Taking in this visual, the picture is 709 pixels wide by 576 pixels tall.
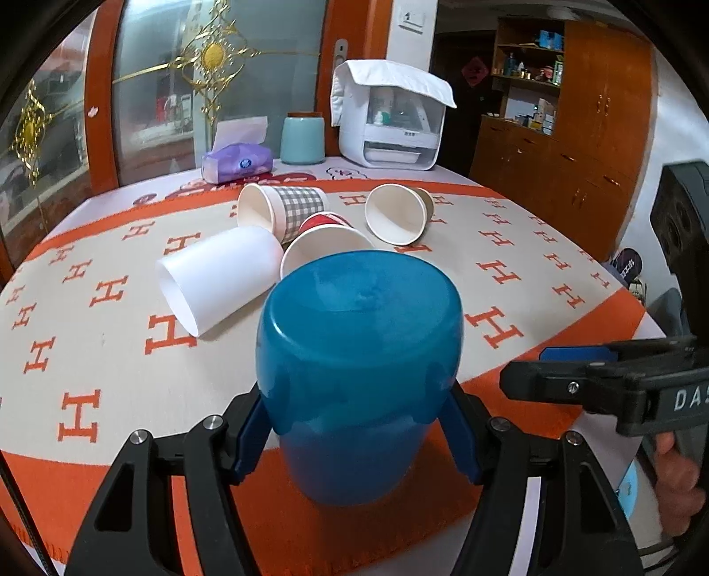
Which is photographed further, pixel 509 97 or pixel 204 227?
pixel 509 97

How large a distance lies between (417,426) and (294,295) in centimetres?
5.2

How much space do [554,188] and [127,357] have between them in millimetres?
2096

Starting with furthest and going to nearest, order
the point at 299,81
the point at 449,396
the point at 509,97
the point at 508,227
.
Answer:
the point at 509,97, the point at 299,81, the point at 508,227, the point at 449,396

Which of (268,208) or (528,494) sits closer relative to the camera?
(528,494)

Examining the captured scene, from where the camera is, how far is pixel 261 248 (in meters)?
0.193

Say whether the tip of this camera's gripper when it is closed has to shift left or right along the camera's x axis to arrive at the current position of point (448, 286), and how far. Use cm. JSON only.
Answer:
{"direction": "right", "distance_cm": 2.9}

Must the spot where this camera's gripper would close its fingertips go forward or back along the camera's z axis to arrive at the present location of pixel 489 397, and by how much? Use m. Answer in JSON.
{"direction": "forward", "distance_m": 0.031}

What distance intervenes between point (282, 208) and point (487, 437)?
23.5cm

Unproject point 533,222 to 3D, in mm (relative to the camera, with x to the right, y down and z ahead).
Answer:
(399, -174, 491)

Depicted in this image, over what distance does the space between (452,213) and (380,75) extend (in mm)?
372

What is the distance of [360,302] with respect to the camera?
0.227 feet

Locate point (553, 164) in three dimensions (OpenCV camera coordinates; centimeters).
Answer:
(135.1, -92.1, 129.3)

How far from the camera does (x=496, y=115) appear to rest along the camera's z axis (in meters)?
1.737

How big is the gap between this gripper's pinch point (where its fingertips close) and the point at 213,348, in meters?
0.105

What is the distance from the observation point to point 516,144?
151.6 centimetres

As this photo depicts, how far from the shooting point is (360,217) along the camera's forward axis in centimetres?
36.4

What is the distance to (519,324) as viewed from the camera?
0.224m

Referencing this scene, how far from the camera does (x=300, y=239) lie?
0.572 ft

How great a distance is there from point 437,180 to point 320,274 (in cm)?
64.0

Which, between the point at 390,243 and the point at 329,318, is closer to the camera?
the point at 329,318

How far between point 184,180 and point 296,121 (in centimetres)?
29.3

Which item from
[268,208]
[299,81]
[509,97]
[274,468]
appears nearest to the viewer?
[274,468]

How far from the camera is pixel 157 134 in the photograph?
0.489 meters

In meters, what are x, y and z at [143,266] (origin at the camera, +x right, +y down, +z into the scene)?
(-0.232, -0.038, 0.235)

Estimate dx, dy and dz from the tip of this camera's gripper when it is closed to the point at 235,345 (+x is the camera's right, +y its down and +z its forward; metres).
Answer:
(-0.081, -0.003, 0.046)

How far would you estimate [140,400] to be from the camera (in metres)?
0.128
